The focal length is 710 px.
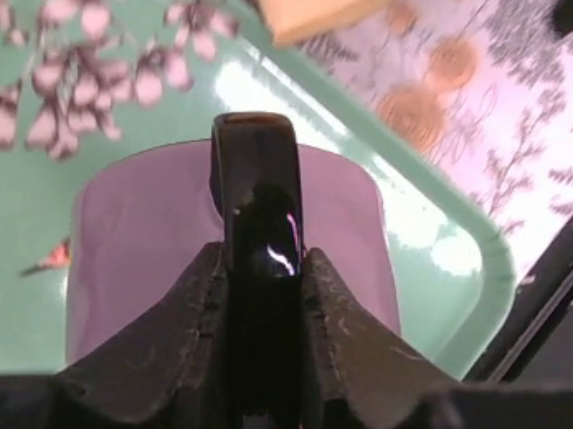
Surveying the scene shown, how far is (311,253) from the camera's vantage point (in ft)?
0.45

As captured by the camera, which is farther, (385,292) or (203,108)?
(203,108)

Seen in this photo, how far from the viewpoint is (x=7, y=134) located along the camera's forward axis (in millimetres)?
350

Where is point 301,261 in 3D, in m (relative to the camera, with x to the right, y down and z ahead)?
(0.002, 0.008, 0.123)

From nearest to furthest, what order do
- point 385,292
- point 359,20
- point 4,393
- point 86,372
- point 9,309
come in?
1. point 4,393
2. point 86,372
3. point 385,292
4. point 9,309
5. point 359,20

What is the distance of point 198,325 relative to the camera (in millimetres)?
99

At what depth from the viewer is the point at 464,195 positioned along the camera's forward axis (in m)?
0.39

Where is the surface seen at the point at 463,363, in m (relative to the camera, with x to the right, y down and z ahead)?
(0.097, 0.082, 0.397)

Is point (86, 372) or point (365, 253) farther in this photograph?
point (365, 253)

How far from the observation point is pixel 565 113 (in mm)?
412

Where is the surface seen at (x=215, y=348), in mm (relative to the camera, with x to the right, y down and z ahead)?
(-9, 18, 95)

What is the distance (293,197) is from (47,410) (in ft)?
0.29

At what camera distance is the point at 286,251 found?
0.399ft

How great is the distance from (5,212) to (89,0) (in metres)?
0.11

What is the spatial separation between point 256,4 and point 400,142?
4.14 inches

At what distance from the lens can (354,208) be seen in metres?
0.19

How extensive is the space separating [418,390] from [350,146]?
12.38 inches

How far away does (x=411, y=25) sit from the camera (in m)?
0.39

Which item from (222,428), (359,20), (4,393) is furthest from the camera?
(359,20)

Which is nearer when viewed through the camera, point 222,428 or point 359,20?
point 222,428

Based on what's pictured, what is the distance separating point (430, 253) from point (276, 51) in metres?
0.14

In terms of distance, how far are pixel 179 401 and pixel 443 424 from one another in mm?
42

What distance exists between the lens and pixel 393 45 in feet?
1.27
